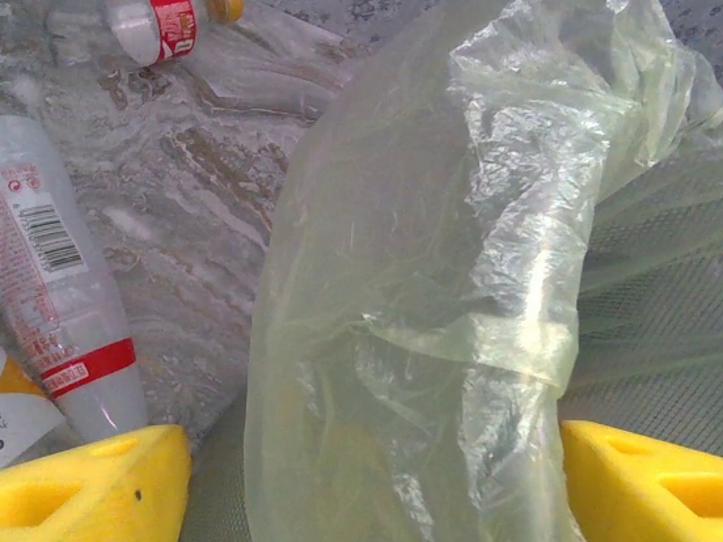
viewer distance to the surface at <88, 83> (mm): 357
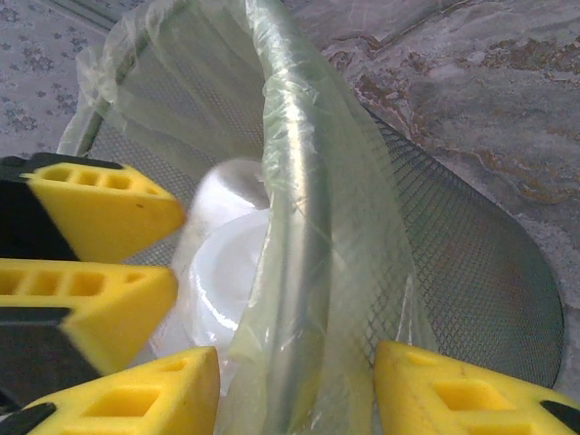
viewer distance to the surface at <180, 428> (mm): 65
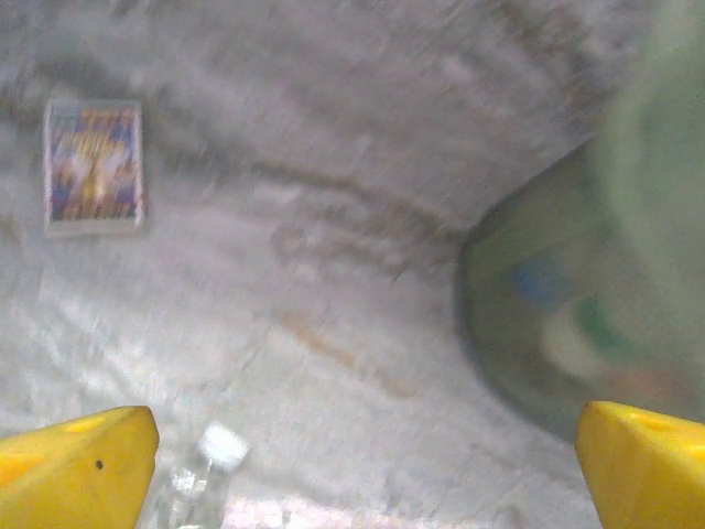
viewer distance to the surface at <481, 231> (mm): 339
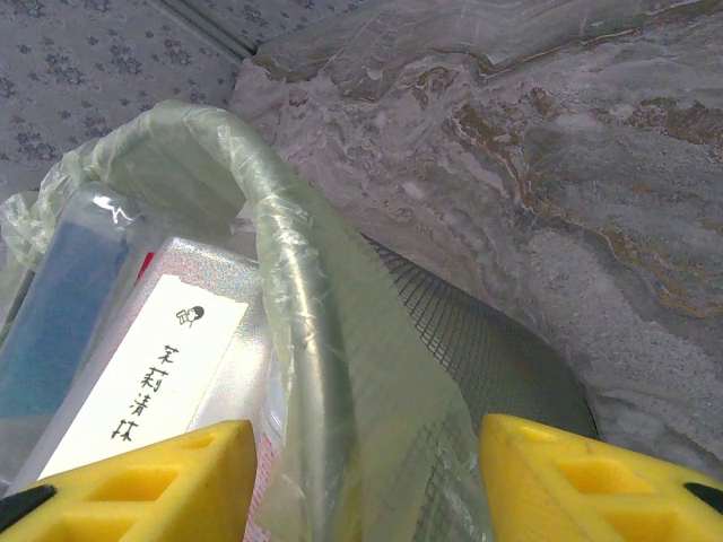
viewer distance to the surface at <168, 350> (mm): 137
